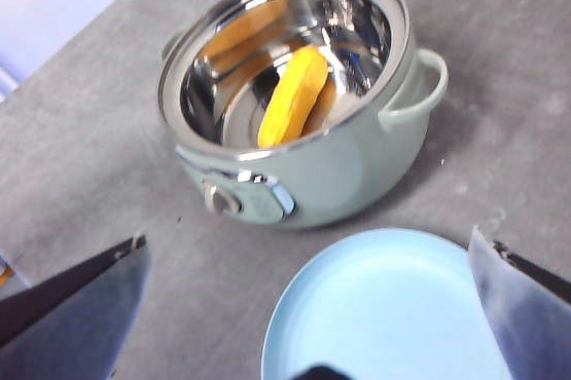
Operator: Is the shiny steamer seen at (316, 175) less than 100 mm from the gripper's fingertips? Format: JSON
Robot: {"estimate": false}
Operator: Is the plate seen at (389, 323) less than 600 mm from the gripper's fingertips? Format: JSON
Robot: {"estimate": true}
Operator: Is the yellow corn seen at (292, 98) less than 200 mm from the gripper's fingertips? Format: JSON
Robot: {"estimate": false}
